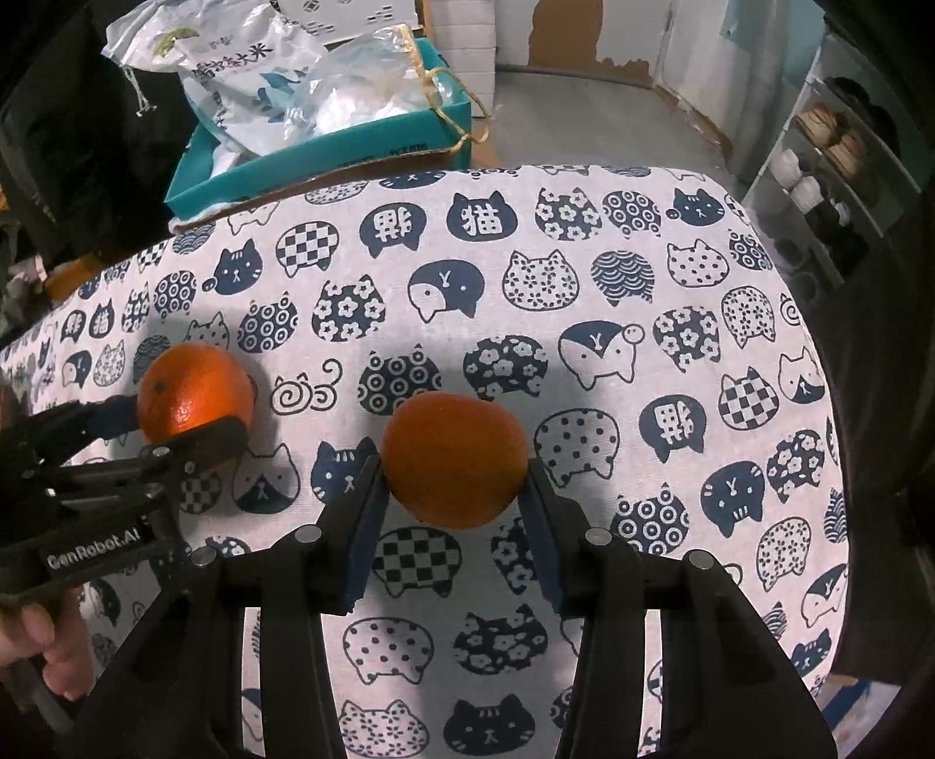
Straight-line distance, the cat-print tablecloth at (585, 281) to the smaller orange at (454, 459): 14 centimetres.
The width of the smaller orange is 4 centimetres.
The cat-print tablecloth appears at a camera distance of 18 centimetres.
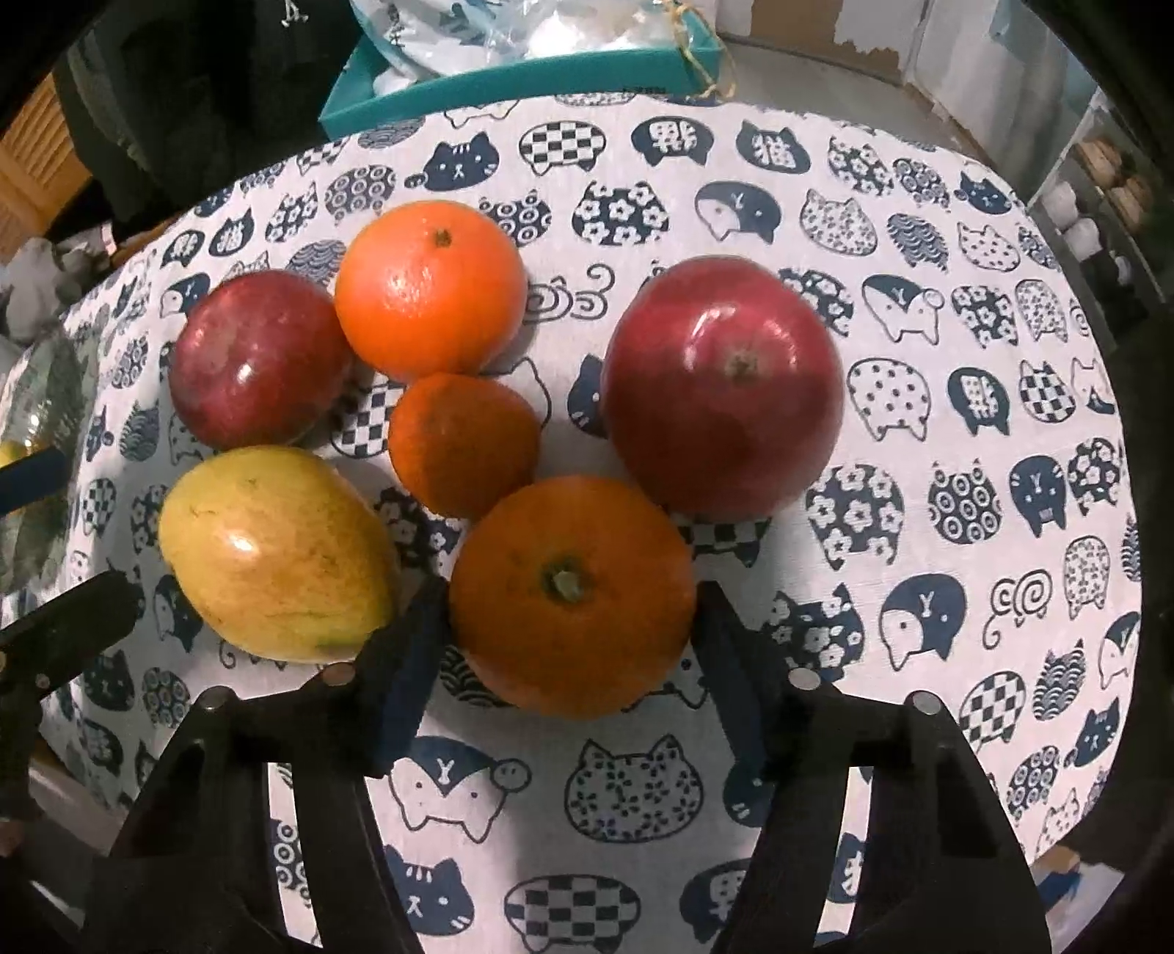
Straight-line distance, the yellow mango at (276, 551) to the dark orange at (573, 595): 7 centimetres.
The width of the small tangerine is 4 centimetres.
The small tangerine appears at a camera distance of 12 centimetres.
